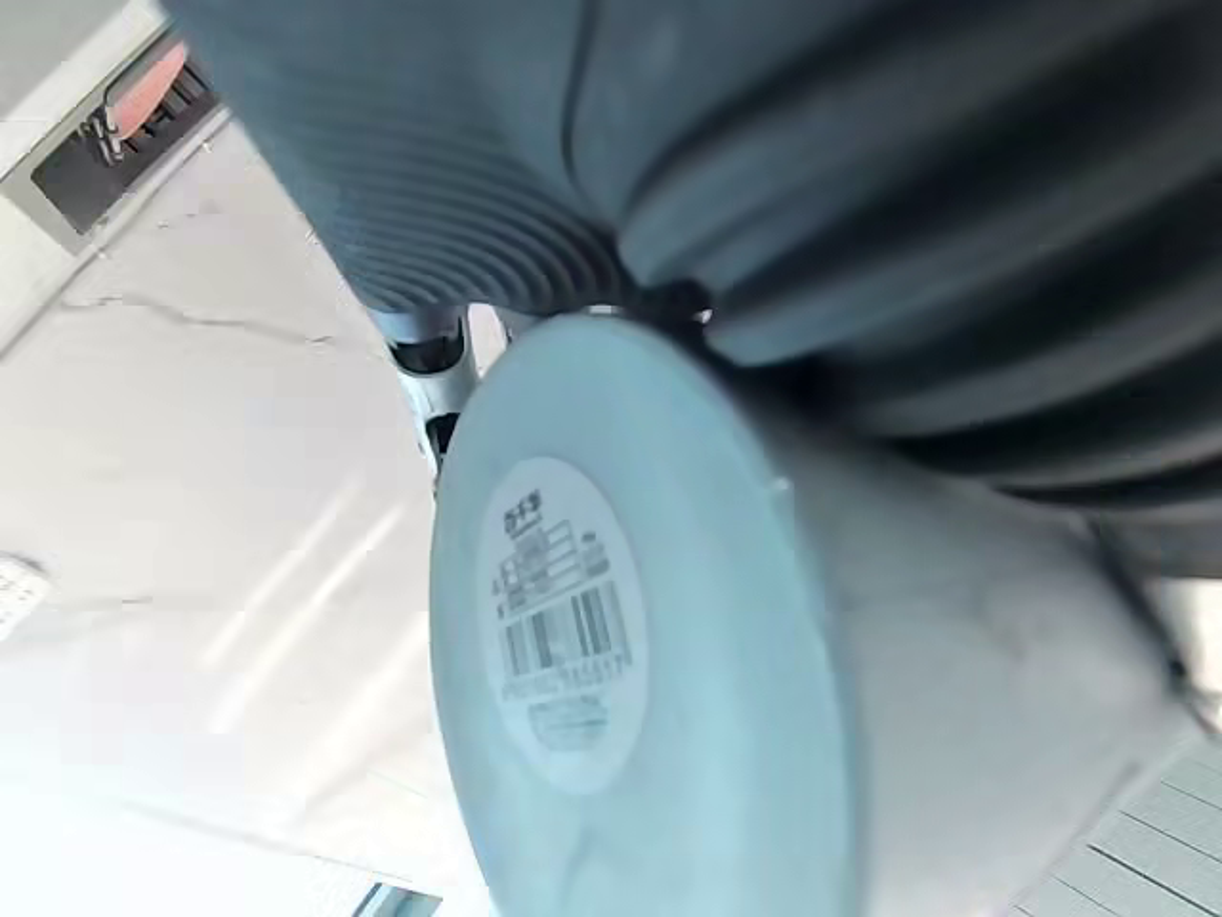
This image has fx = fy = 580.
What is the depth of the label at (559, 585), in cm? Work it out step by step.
Physical size ≈ 4.3 cm
Edge pixels: (547, 458), (579, 791)
Apparent size = √((579 - 547)² + (791 - 458)²) = 335 px
Distance = focal length · physical size / apparent size = 580 · 4.3 / 335 = 7.4 cm
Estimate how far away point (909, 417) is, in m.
0.06
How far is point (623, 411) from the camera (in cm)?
6.6
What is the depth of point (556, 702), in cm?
7.8
